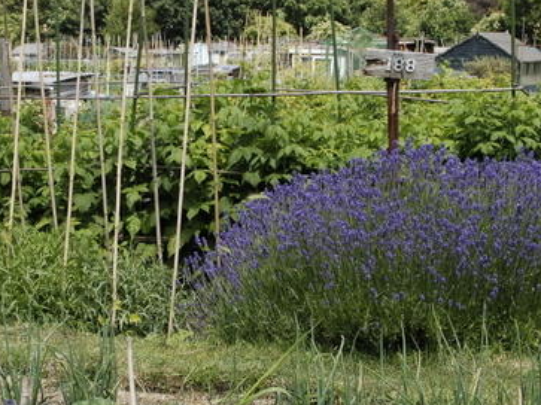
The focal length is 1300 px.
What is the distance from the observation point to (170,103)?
25.7 feet

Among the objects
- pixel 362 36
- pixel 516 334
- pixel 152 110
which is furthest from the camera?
pixel 362 36

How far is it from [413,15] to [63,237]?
62.5m

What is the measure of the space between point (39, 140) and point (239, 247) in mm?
1970

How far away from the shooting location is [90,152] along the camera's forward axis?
7506 millimetres

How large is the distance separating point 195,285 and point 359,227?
122 cm

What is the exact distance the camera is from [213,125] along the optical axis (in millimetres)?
6986

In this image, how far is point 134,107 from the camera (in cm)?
741

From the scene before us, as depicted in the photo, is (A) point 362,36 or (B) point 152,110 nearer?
(B) point 152,110

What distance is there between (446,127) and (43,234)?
2.71m

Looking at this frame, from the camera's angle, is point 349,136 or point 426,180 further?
point 349,136

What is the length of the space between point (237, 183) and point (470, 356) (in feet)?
7.62

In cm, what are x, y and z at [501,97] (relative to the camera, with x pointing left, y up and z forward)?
(-146, 67, 837)

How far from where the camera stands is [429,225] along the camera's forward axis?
5.93 metres

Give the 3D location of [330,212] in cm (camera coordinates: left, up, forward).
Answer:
(-28, -5, 616)

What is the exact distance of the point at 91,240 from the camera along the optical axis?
7.18 meters

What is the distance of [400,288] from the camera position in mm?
5907

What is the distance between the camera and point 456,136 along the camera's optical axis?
27.2 feet

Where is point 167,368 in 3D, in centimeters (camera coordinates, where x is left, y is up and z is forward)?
(43, -69, 543)

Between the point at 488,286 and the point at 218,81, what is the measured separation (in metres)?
3.07

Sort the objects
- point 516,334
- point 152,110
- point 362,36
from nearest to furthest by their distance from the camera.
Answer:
point 516,334
point 152,110
point 362,36

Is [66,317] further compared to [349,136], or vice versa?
[349,136]

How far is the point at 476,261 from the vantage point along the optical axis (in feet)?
19.2
